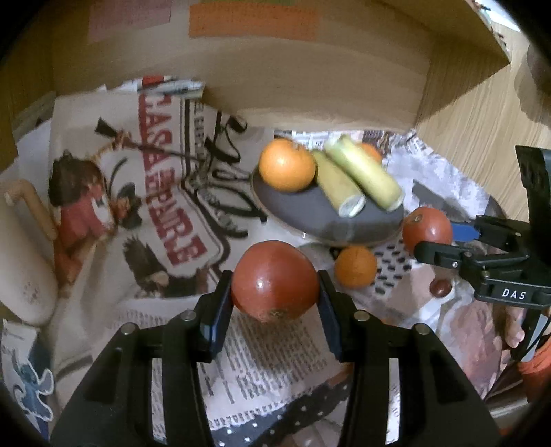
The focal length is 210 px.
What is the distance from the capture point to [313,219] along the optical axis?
0.223m

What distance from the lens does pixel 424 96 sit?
36.0 centimetres

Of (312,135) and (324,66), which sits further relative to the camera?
(312,135)

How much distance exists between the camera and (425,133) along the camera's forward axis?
39.8cm

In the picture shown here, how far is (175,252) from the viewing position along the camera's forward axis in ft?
0.604

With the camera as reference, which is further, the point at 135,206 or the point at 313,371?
the point at 135,206

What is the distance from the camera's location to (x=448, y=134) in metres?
0.332

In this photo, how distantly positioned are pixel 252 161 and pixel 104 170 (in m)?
0.218

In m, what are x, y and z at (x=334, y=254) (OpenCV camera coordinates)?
(0.058, 0.032, 0.202)

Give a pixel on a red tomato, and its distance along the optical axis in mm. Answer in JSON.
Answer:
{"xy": [274, 281], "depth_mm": 91}

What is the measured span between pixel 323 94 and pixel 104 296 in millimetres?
437

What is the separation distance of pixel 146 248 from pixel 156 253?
13 millimetres

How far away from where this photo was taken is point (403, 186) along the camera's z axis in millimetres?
305

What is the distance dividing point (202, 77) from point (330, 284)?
0.335 metres

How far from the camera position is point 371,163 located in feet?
0.728

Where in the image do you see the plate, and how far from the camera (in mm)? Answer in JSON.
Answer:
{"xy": [310, 220], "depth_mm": 221}

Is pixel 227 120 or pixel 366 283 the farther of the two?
pixel 227 120

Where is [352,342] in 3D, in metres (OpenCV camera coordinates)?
(0.029, 0.046, 0.067)

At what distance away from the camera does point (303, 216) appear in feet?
0.740
